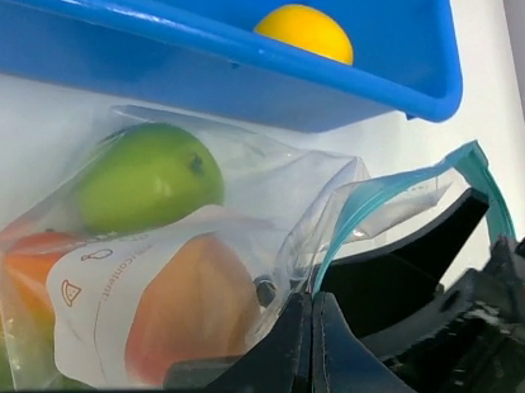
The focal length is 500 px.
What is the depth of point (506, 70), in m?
0.733
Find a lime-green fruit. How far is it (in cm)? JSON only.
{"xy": [157, 173], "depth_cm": 27.1}
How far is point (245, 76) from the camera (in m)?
0.291
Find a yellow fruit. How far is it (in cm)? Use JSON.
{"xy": [296, 25], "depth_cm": 34.3}
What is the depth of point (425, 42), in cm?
38.1
